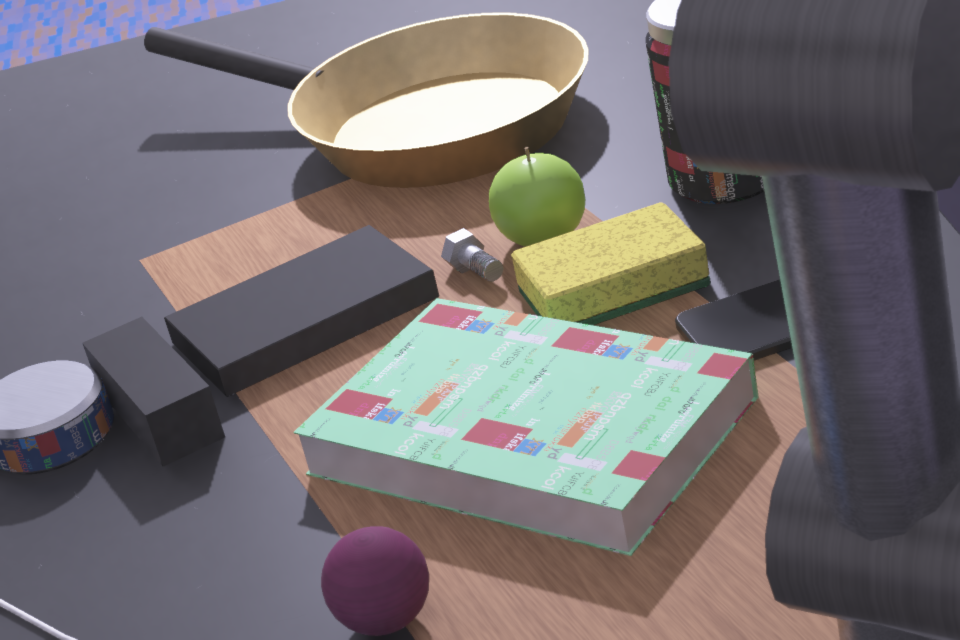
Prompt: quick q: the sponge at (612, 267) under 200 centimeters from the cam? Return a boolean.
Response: True

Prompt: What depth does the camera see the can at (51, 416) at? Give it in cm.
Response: 119.4 centimeters

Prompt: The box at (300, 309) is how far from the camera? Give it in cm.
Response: 127.3 centimeters

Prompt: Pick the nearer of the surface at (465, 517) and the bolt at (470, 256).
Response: The surface at (465, 517)

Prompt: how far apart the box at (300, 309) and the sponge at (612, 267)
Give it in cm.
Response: 21.2 centimeters

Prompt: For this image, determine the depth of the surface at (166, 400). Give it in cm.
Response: 117.5 centimeters

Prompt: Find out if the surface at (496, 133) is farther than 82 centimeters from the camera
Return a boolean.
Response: True

